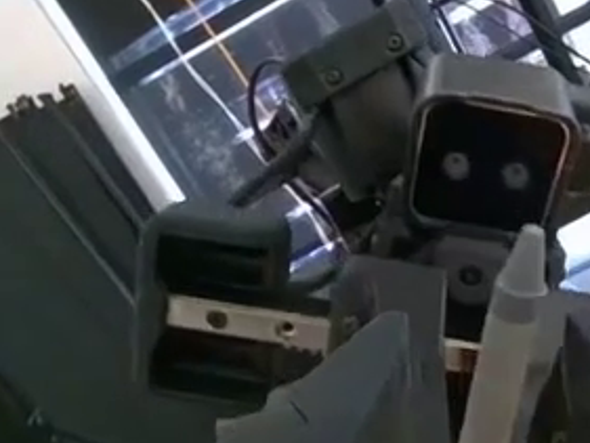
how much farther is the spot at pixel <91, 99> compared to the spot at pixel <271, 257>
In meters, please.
3.32

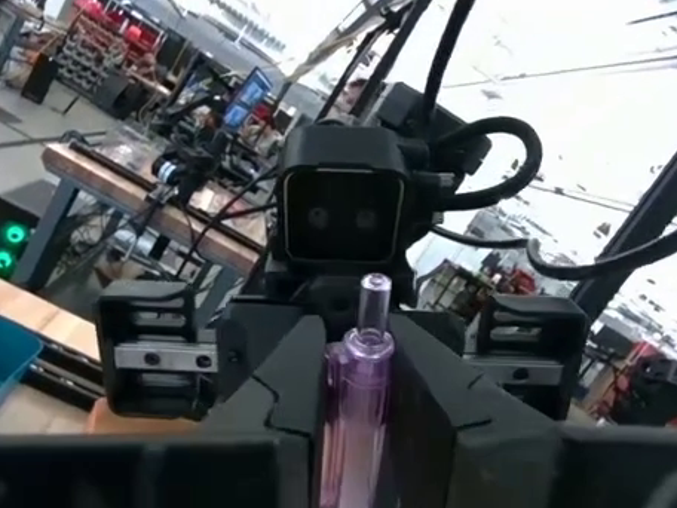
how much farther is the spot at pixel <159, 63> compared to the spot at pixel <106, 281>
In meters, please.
2.44

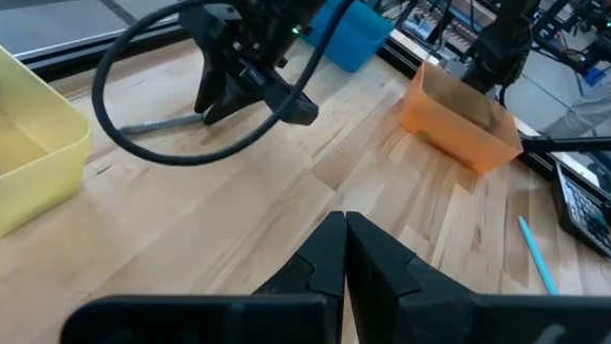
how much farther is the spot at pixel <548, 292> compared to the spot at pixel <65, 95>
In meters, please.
0.10

